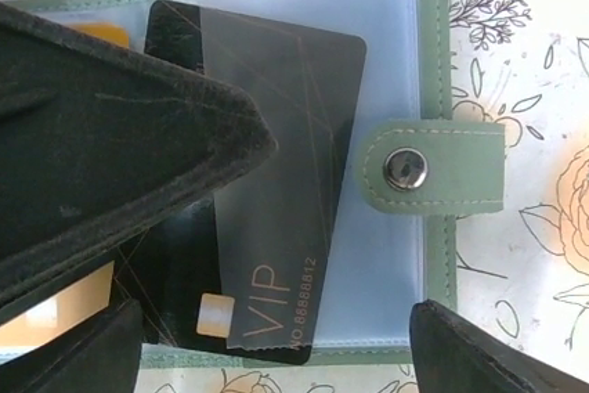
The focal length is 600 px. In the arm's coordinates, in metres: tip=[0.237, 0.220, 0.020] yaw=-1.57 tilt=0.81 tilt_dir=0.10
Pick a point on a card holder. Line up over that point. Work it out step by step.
Card holder: at (376, 0)
Spot straight below the gripper: (278, 310)
Offset right in the picture: about 0.025 m
Offset up in the picture: about 0.080 m
Picture right, in the arm's axes = (cos(yaw), sin(yaw)) = (cos(-1.57), sin(-1.57)) = (0.001, -1.000)
Picture up, in the arm's axes = (-sin(yaw), cos(yaw)) = (1.000, 0.001)
Move = offset right * picture right + offset up * picture up = 0.025 * (0.001, -1.000) + 0.080 * (1.000, 0.001) = (0.080, -0.025) m
Target = tip + move = (0.237, 0.220) + (0.080, -0.025) = (0.317, 0.195) m
Length of the move = sqrt(0.080^2 + (-0.025)^2) = 0.084 m
Lined up already (within 0.02 m)? 0.084 >= 0.02, so no
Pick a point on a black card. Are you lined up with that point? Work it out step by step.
Black card: at (221, 270)
Spot straight below the gripper: (278, 310)
Offset right in the picture: about -0.014 m
Offset up in the picture: about 0.010 m
Picture right, in the arm's axes = (cos(yaw), sin(yaw)) = (cos(-1.57), sin(-1.57)) = (0.001, -1.000)
Picture up, in the arm's axes = (-sin(yaw), cos(yaw)) = (1.000, 0.001)
Move = offset right * picture right + offset up * picture up = -0.014 * (0.001, -1.000) + 0.010 * (1.000, 0.001) = (0.010, 0.014) m
Target = tip + move = (0.237, 0.220) + (0.010, 0.014) = (0.247, 0.234) m
Length of the move = sqrt(0.010^2 + 0.014^2) = 0.017 m
Lined up (within 0.02 m)? 0.017 < 0.02, so yes
